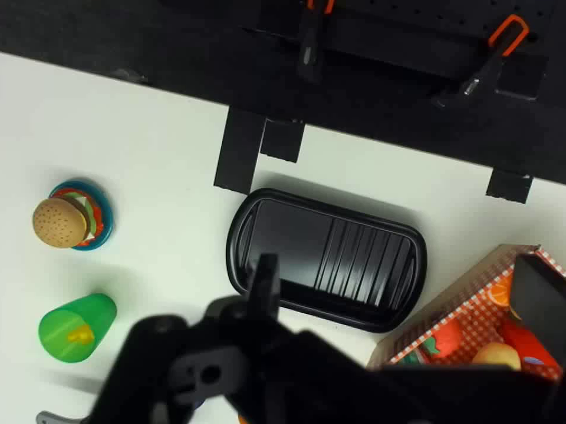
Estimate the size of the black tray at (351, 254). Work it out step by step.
Actual span ~ 25.9 cm
Edge pixels: (229, 233), (421, 288)
Span in pixels = sqrt((421 - 229)**2 + (288 - 233)**2) = 200 px
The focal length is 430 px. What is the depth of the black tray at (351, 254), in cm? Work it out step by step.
Depth = focal length * actual span / span in pixels = 430 * 25.9 / 200 = 55.7 cm
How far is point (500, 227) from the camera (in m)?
0.55
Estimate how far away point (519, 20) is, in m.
0.46
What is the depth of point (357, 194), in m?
0.56
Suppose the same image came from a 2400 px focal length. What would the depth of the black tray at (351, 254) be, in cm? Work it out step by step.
Depth = focal length * actual span / span in pixels = 2400 * 25.9 / 200 = 310.8 cm
